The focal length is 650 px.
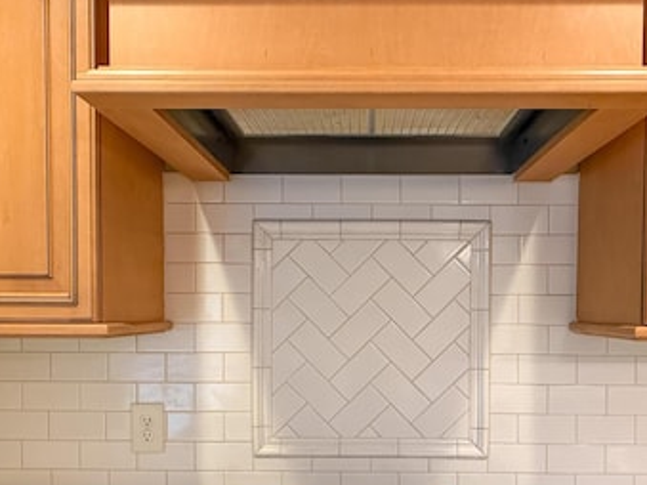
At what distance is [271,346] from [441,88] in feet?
2.77

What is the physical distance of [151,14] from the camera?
109 centimetres

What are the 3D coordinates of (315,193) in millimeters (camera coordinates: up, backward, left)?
(116, -1658, 16)

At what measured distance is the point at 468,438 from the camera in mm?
1575

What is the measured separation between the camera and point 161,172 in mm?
1663

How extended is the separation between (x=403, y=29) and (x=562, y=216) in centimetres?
77

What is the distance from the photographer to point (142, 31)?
1.09m

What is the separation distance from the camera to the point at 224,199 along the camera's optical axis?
167 centimetres

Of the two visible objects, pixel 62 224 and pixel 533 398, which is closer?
pixel 62 224

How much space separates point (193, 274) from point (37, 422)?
0.55m

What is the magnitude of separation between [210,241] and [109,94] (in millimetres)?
646

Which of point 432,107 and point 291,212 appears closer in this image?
point 432,107

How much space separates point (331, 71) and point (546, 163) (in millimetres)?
592

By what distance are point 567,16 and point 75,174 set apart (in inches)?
36.1

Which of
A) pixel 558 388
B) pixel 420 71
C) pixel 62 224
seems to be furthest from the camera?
pixel 558 388

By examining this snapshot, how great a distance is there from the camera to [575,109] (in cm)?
114

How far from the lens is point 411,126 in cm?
152

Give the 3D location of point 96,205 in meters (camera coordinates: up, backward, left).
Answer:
(0.07, -1.29, 0.43)

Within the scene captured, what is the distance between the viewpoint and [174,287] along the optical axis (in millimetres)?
1662

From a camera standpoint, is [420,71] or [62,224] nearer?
[420,71]

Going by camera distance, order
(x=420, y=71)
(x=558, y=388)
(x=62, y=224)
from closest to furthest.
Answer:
(x=420, y=71), (x=62, y=224), (x=558, y=388)

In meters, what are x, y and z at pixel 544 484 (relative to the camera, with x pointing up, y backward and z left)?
(-0.61, -1.55, -0.56)

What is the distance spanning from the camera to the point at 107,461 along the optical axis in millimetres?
1631
